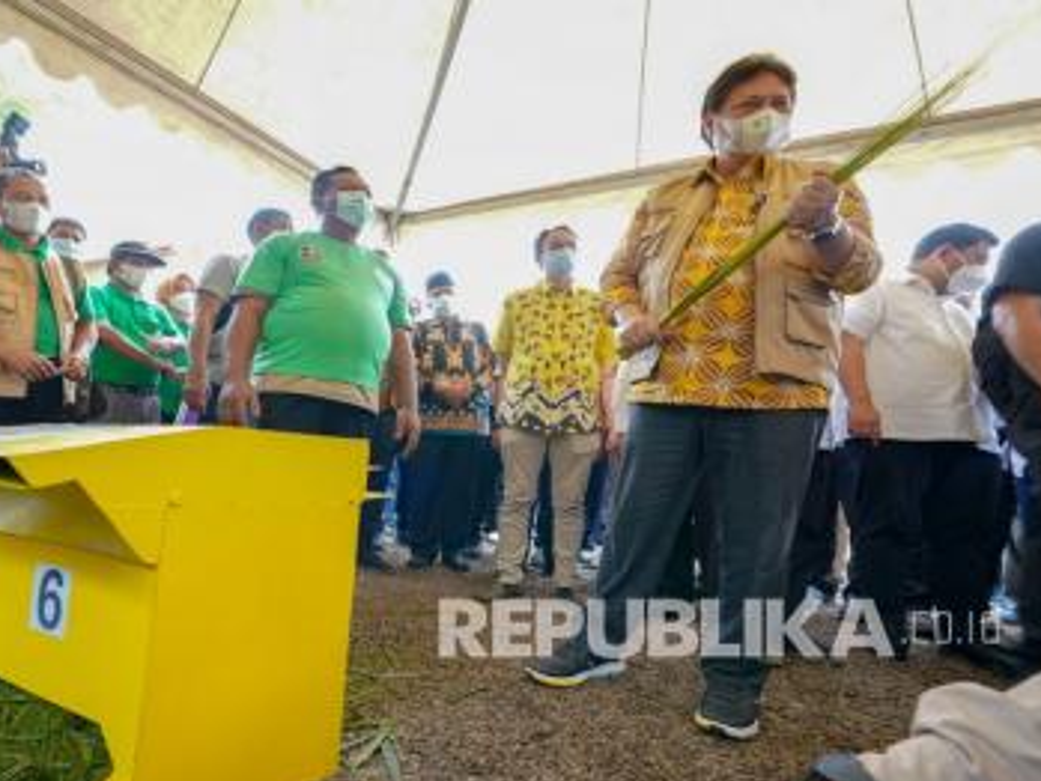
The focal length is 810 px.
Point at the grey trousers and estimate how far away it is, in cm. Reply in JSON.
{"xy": [735, 511], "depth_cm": 209.5}
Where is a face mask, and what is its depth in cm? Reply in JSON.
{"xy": [750, 132], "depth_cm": 211.8}
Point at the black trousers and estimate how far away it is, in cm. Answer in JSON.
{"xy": [926, 529], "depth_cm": 309.4}
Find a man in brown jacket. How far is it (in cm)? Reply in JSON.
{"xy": [726, 377], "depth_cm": 210.4}
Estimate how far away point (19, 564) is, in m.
1.474
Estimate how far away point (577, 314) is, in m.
3.797
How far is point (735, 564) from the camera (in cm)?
208.8
